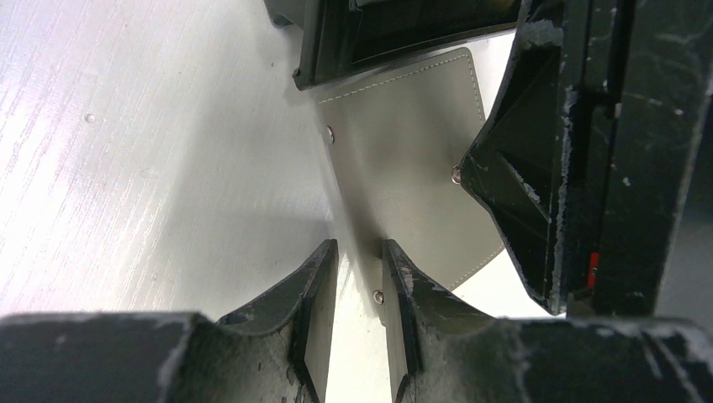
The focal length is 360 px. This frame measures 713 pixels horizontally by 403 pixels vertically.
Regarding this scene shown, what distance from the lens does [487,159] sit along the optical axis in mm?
122

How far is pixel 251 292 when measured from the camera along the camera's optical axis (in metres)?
0.14

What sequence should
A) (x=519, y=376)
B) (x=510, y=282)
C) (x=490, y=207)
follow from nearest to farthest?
(x=519, y=376)
(x=490, y=207)
(x=510, y=282)

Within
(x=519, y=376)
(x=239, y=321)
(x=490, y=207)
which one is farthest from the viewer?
(x=490, y=207)

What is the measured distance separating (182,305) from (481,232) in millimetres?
136

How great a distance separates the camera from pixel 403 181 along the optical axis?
159 mm

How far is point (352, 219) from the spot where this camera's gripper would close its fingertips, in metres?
0.01

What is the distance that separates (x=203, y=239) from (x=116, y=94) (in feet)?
0.17

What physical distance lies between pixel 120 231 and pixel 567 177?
0.402 ft

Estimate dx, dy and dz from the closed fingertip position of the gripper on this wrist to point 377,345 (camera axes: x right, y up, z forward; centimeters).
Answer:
(0.9, -4.9, 2.2)

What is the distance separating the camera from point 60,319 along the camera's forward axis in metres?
0.03

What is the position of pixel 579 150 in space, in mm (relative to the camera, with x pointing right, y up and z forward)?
(40, 10, 66)

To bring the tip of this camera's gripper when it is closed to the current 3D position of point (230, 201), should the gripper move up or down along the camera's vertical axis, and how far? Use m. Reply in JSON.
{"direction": "up", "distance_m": 0.019}

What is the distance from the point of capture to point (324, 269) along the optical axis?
0.373 ft

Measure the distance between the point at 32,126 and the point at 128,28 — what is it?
39mm

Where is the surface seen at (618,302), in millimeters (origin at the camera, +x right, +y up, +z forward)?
(41, -16, 57)

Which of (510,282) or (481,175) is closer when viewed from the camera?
(481,175)

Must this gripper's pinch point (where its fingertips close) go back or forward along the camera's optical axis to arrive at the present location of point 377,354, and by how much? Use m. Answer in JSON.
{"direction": "forward", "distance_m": 0.022}

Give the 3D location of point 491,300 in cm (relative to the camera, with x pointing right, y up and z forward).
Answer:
(7.7, -5.9, 21.7)

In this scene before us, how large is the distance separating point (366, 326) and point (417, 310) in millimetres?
95

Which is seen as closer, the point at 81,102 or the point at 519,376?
the point at 519,376

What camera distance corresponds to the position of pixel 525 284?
97mm

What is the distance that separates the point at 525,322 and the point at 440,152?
13.7 centimetres

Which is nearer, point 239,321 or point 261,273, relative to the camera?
point 239,321

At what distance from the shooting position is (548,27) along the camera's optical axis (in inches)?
2.79

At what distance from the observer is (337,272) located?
15.4cm

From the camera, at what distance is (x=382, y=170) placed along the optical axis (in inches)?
6.07
